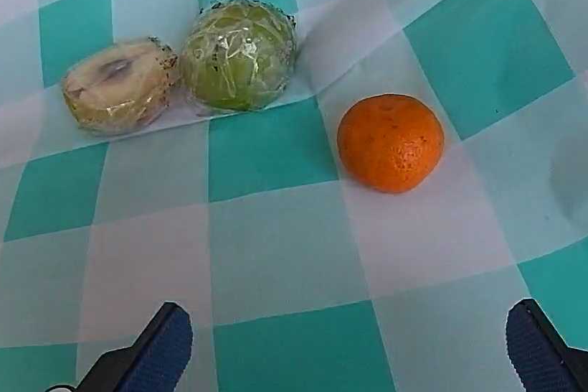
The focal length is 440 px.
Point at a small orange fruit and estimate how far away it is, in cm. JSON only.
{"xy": [389, 140], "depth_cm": 16.2}
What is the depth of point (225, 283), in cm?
15.7
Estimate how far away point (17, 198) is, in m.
0.185
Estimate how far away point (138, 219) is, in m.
0.177
